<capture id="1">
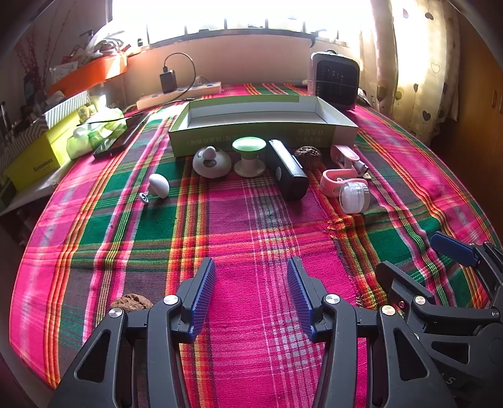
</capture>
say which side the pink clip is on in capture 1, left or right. right
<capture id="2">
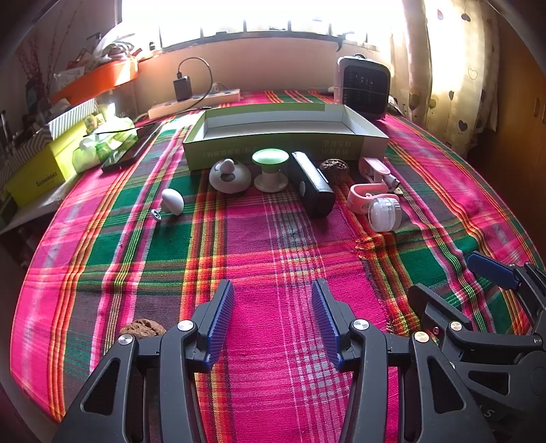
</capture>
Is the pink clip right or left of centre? right
